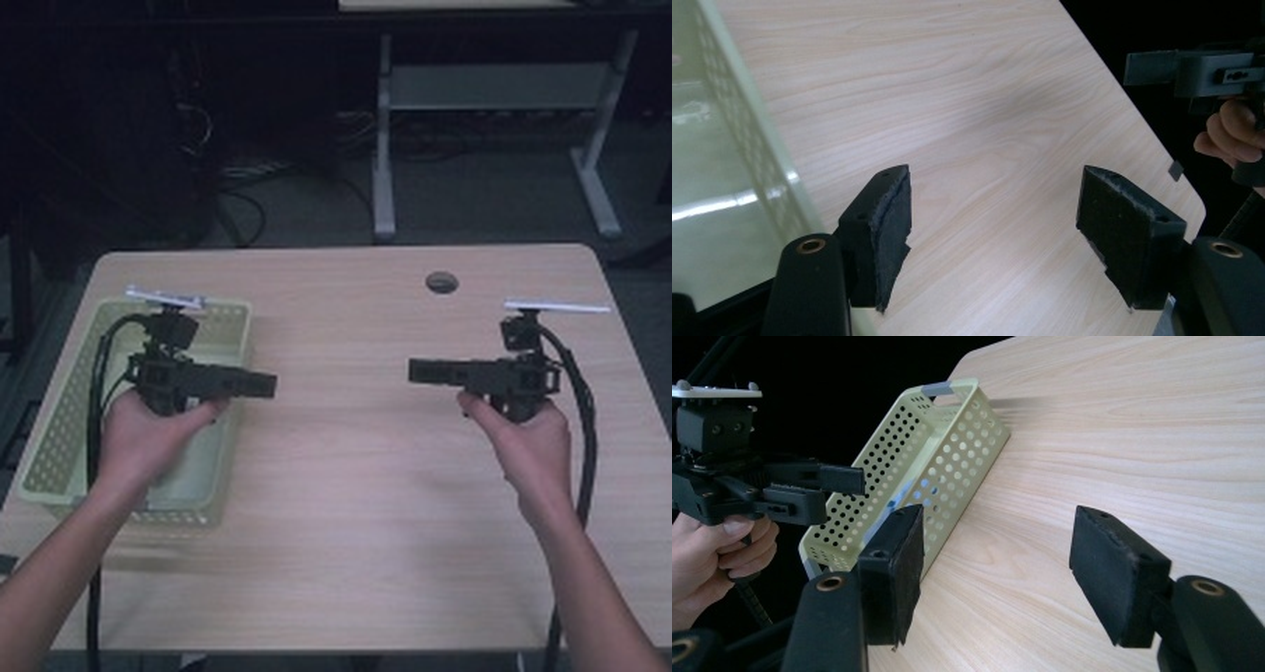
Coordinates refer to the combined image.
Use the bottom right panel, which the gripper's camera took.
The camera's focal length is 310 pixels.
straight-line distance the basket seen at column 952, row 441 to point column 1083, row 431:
13.8 cm
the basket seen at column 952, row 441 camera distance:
33.4 cm
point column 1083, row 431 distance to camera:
31.0 cm
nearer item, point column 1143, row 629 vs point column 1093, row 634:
Point column 1143, row 629
